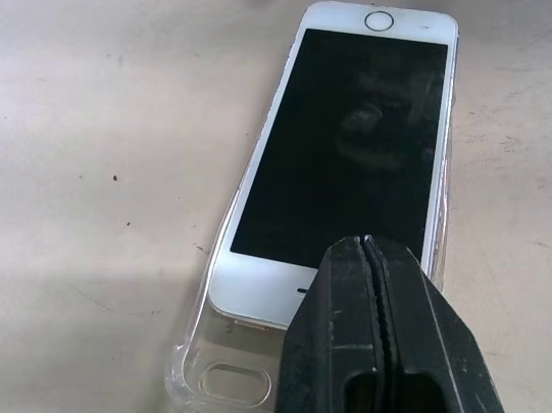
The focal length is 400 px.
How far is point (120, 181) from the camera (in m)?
0.120
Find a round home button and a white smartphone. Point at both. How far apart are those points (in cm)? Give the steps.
Round home button: at (378, 19), depth ≈ 14.0 cm
White smartphone: at (348, 159), depth ≈ 11.7 cm
Gap across the image ≈ 5.5 cm
Depth gap = 14.0 - 11.7 = 2.3 cm
Distance = sqrt(gap across the image^2 + depth gap^2) = sqrt(5.5^2 + 2.3^2) = 6.0 cm
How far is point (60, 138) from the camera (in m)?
0.128
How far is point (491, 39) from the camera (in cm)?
15.2
